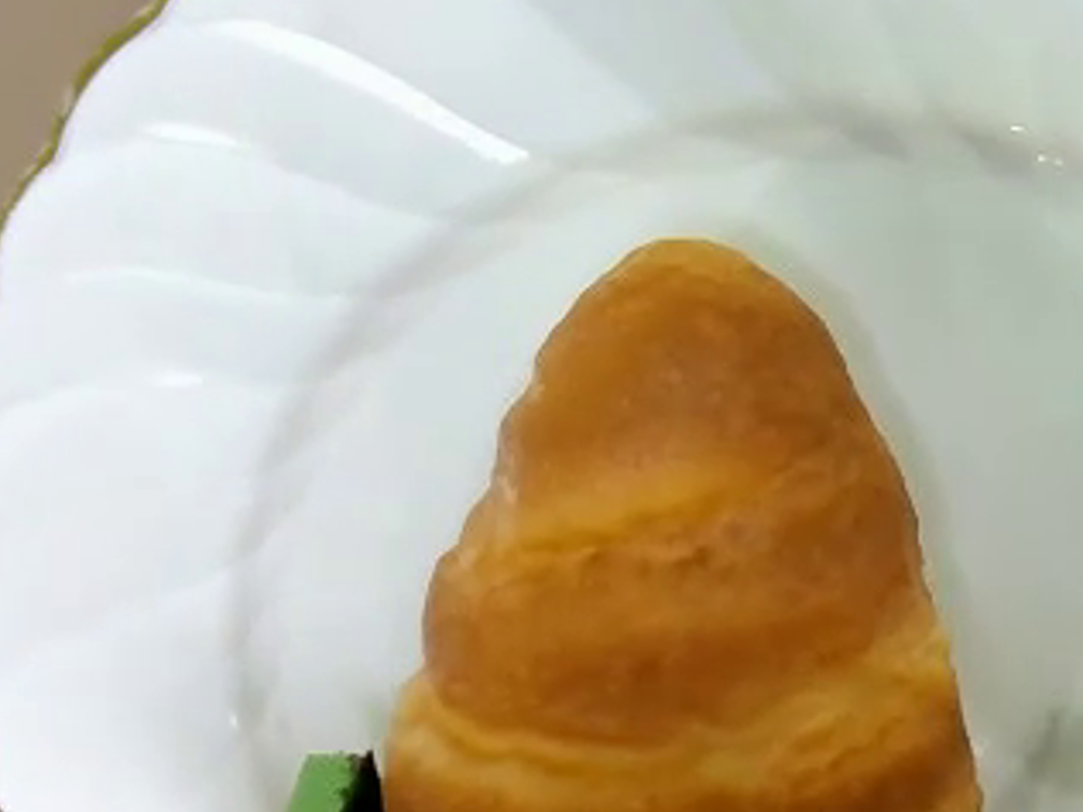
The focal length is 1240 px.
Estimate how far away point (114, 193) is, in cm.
12.4
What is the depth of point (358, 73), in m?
0.120
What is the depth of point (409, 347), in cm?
13.2
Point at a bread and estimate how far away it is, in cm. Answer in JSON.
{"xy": [690, 731], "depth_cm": 10.9}
